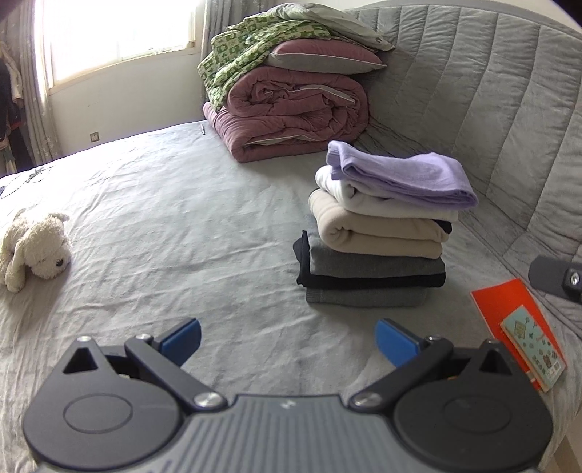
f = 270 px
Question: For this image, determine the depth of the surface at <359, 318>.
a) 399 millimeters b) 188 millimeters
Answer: a)

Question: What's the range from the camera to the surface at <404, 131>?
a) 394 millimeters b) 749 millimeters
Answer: b)

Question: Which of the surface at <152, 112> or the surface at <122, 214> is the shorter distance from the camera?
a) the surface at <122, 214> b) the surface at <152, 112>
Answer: a)

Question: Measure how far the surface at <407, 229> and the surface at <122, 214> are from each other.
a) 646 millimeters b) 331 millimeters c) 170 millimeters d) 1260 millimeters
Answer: a)

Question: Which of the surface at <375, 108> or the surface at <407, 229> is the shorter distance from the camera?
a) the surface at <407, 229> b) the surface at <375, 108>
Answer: a)

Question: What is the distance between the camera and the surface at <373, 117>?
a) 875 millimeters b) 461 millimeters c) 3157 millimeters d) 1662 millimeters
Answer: a)

